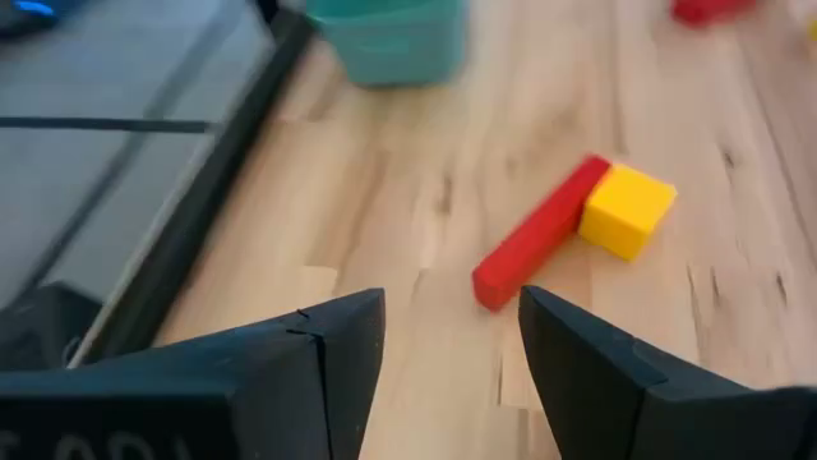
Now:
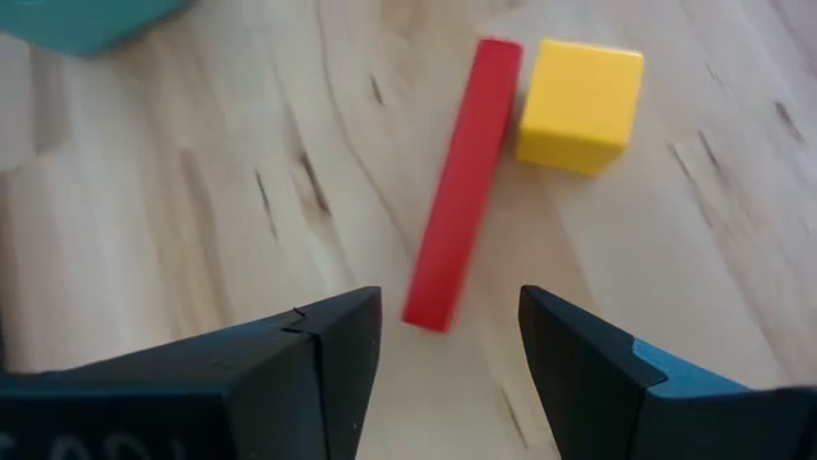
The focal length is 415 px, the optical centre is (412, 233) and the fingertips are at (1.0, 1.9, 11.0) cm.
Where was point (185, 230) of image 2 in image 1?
[361, 188]
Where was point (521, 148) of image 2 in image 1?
[582, 224]
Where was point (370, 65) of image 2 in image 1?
[512, 150]
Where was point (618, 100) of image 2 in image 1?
[652, 207]
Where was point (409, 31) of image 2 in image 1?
[545, 141]
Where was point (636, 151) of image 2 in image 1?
[659, 256]
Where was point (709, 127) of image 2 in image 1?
[720, 267]
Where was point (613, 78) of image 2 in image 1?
[653, 195]
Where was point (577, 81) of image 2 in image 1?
[631, 190]
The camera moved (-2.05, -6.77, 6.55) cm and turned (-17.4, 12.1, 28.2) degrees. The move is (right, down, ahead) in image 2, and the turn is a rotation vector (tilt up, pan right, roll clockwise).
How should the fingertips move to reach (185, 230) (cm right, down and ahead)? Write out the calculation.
Same point in image 1: (361, 188)
Lens distortion: small
Without the rotation = (361, 188) rotated by (17.4, -12.1, -28.2) degrees = (213, 108)
Disparity in y = 108 - 230 = -122 px
Pixels from centre = 108 - 233 = -125 px
Depth = (focal length · move down - pixels from centre · move ahead) / disparity = (415 · (-6.77) - (-125) · 6.55) / (-122) = (-2809.55 - (-818.75)) / (-122) = -1990.8 / (-122) = 16.3 cm
Right of the camera = (x - centre x) · depth / focal length = (185 - 412) · 16.3 / 415 = -8.9 cm
Down from the camera = (y - centre y) · depth / focal length = (230 - 233) · 16.3 / 415 = -0.1 cm
From the fingertips = (right, down, depth) - fingertips = (-8.9, -0.1, 16.3) - (1.0, 1.9, 11.0) = (-9.9, -2.0, 5.3) cm
Would closing now pinch that exact spot? no
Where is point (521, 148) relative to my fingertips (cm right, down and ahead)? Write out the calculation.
Same point in image 1: (582, 224)
Lens distortion: small
Without the rotation = (582, 224) rotated by (17.4, -12.1, -28.2) degrees = (443, 40)
Disparity in y = 40 - 148 = -108 px
Pixels from centre = 40 - 233 = -193 px
Depth = (focal length · move down - pixels from centre · move ahead) / disparity = (415 · (-6.77) - (-193) · 6.55) / (-108) = (-2809.55 - (-1264.15)) / (-108) = -1545.4 / (-108) = 14.3 cm
Right of the camera = (x - centre x) · depth / focal length = (521 - 412) · 14.3 / 415 = 3.8 cm
Down from the camera = (y - centre y) · depth / focal length = (148 - 233) · 14.3 / 415 = -2.9 cm
From the fingertips = (right, down, depth) - fingertips = (3.8, -2.9, 14.3) - (1.0, 1.9, 11.0) = (2.8, -4.8, 3.3) cm
Would closing now pinch that exact spot? no
